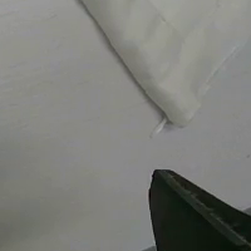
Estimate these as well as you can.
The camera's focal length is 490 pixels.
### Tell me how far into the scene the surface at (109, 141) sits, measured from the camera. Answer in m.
Approx. 0.290 m

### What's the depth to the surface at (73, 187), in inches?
Approx. 11.2 in

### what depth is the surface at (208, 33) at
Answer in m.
Approx. 0.306 m

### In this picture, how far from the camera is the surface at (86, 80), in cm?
Approx. 27.5 cm

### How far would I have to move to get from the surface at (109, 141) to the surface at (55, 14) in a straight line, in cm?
Approx. 8.0 cm

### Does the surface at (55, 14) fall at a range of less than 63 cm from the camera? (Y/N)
Y

